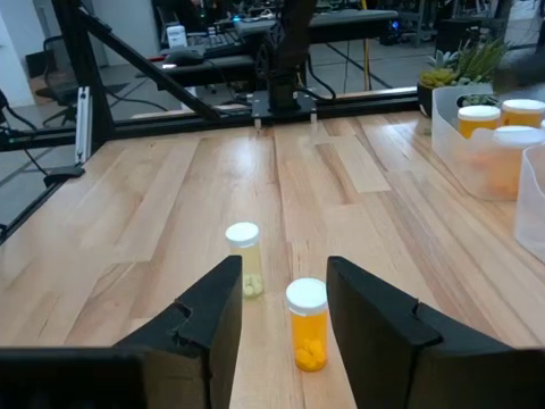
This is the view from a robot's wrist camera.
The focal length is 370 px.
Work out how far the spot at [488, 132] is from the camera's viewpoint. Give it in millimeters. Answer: Looking through the camera, the spot at [488, 132] is about 383 millimeters away.
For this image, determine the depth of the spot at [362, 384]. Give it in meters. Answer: The spot at [362, 384] lies at roughly 0.082 meters from the camera.
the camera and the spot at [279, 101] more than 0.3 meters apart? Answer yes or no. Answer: yes
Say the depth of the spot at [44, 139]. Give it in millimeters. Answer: The camera sees the spot at [44, 139] at a depth of 697 millimeters.
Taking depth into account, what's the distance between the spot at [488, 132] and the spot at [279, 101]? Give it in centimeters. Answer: The spot at [279, 101] lies at a distance from the spot at [488, 132] of about 40.4 centimeters.
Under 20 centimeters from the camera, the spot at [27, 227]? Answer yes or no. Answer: no
